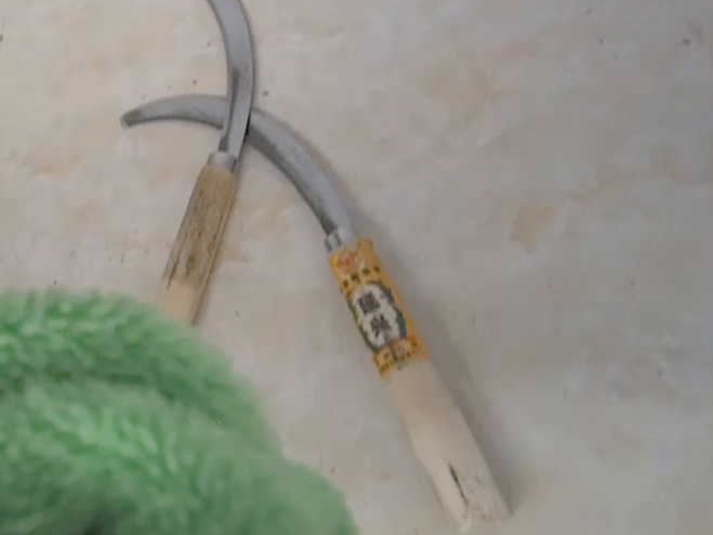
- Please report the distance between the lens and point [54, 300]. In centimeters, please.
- 6.5 cm
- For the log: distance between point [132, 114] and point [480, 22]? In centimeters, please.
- 18.9 cm
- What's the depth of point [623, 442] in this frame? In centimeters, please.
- 34.6 cm
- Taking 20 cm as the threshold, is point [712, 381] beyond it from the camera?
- Yes
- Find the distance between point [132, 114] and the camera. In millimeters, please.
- 429 mm
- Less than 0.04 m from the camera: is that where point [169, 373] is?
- No
